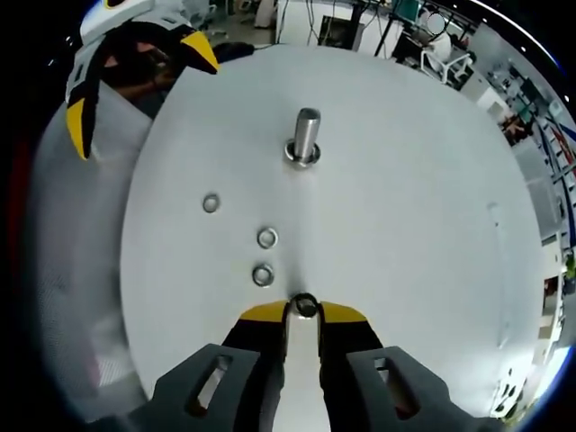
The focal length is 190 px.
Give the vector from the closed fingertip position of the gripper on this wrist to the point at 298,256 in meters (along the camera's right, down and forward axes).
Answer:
(-0.002, -0.030, 0.040)

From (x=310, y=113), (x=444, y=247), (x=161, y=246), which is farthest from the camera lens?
(x=444, y=247)

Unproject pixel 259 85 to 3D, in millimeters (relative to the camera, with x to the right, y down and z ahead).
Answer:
(-56, -205, 236)

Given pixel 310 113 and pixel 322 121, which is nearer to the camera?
pixel 310 113

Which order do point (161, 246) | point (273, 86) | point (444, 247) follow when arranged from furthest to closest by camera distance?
point (273, 86) → point (444, 247) → point (161, 246)

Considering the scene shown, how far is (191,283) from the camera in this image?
14.8 cm

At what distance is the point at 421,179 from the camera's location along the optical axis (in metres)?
0.206

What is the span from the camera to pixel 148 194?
0.170 m

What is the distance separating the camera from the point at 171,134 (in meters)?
0.198

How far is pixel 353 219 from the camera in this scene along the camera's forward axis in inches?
7.09

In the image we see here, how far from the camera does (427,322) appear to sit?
15.2 centimetres

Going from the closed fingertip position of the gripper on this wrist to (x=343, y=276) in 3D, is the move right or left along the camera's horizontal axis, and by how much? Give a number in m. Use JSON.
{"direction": "right", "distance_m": 0.038}

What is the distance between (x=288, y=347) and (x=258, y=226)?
0.113 m

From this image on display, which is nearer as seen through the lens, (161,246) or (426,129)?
(161,246)

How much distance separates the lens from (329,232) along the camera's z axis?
174mm

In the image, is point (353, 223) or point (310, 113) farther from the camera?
point (353, 223)

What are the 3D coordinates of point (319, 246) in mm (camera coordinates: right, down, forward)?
(21, 24, 170)

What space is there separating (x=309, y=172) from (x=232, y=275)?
4.92 inches

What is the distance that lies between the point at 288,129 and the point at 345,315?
0.663ft

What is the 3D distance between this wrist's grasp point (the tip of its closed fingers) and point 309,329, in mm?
40

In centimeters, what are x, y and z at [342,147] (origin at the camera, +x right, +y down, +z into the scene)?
(5.4, -8.5, 20.7)

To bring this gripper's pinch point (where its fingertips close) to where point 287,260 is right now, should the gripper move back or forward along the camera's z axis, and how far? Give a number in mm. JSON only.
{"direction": "forward", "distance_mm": 38}

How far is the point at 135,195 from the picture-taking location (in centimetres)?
16.8

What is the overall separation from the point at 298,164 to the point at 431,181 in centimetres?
18.3

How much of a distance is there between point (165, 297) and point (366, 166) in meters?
0.255

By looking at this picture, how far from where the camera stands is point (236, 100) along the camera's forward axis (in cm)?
22.2

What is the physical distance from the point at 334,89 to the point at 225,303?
32.0cm
